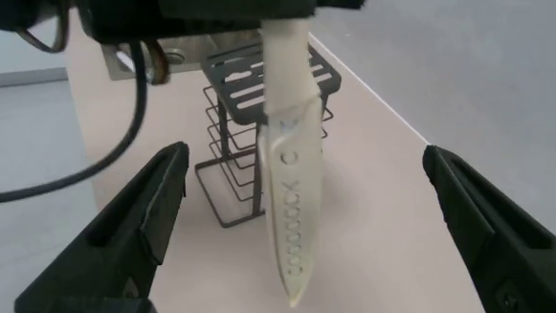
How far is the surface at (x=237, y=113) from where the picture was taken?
0.298 meters
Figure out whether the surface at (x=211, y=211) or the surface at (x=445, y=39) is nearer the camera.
The surface at (x=211, y=211)
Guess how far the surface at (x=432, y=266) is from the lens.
0.466 meters
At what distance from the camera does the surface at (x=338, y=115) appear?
0.683 meters
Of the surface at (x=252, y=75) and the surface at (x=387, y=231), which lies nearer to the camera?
The surface at (x=252, y=75)
